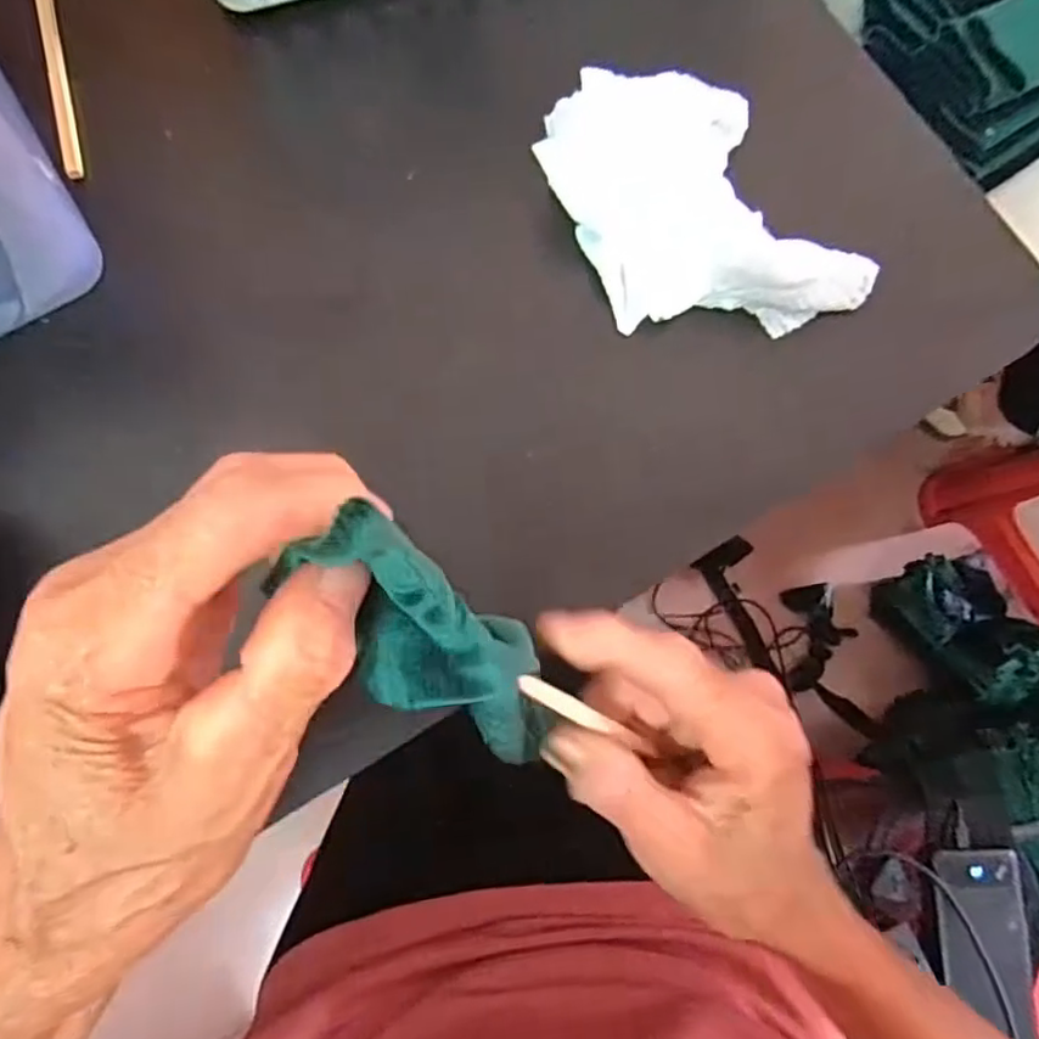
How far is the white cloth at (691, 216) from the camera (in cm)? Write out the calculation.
Opposite edges: (547, 115), (870, 294)
Physical span ≈ 15.2 cm
Apparent span = √((870 - 547)² + (294 - 115)²) = 369 px
Focal length ≈ 750 px
Distance from the camera = focal length × physical span / apparent span = 750 × 15.2 / 369 = 30.9 cm
